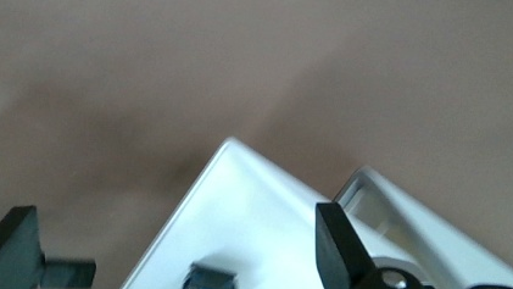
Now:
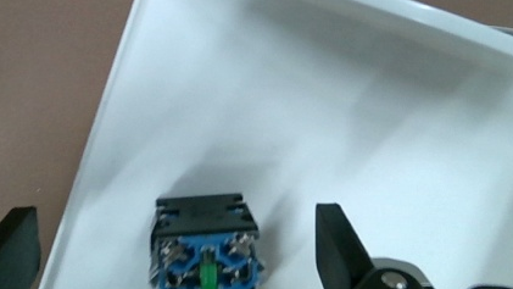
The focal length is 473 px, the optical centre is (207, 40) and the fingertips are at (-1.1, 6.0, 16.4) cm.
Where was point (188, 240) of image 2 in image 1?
out of view
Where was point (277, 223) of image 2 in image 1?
out of view
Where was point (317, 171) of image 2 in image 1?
[274, 276]
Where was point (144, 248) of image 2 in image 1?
[177, 287]
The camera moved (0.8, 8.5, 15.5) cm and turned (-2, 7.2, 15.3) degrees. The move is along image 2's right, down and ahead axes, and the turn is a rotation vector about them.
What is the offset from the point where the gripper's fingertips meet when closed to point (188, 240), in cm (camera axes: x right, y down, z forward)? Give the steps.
In image 1: out of view, so can't triangulate
Depth ≈ 13.6 cm
Right of the camera = (x - centre x) × depth / focal length = (188 - 207) × 13.6 / 473 = -0.5 cm
Down from the camera = (y - centre y) × depth / focal length = (240 - 40) × 13.6 / 473 = 5.8 cm
Offset = (right, down, depth) - fingertips = (-0.5, 5.8, 13.6) - (-1.1, 6.0, 16.4) = (0.6, -0.2, -2.8) cm
Between the fingers? maybe
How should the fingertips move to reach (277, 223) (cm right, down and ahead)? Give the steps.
In image 1: out of view, so can't triangulate
Depth ≈ 18.2 cm
Right of the camera = (x - centre x) × depth / focal length = (277 - 207) × 18.2 / 473 = 2.7 cm
Down from the camera = (y - centre y) × depth / focal length = (223 - 40) × 18.2 / 473 = 7.0 cm
Offset = (right, down, depth) - fingertips = (2.7, 7.0, 18.2) - (-1.1, 6.0, 16.4) = (3.8, 1.0, 1.8) cm
Between the fingers? no
